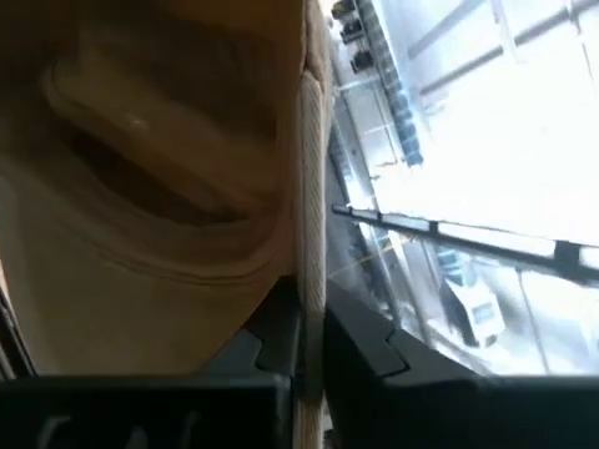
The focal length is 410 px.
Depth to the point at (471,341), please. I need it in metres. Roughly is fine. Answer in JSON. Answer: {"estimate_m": 3.99}
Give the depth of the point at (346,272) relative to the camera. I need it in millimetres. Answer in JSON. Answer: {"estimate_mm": 4933}
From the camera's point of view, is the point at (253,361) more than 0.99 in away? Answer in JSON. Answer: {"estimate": true}
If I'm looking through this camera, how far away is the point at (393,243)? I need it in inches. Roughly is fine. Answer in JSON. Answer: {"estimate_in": 180}
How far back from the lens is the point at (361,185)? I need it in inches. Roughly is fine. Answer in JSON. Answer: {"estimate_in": 178}
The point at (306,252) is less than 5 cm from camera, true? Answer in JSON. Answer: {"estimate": false}
